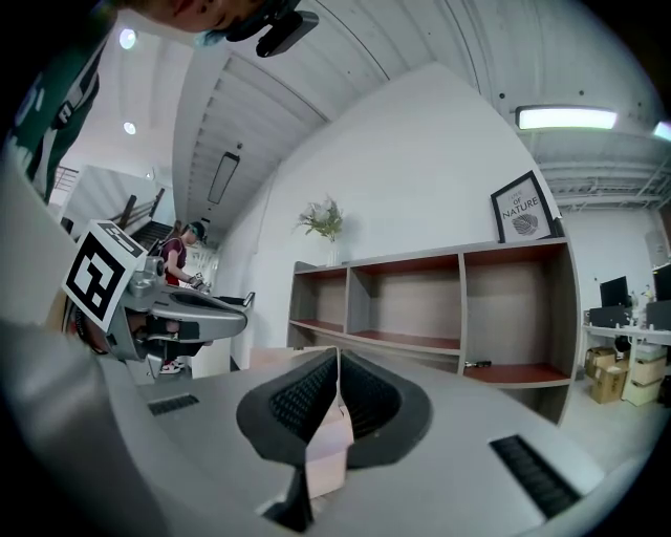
Need depth of pixel 394,246 from the camera. [cm] Round it. 57 centimetres
depth from camera for pixel 384,168
[cm] Round it. 69 centimetres
Which is further off, pixel 421,378 or pixel 217,237? Pixel 217,237
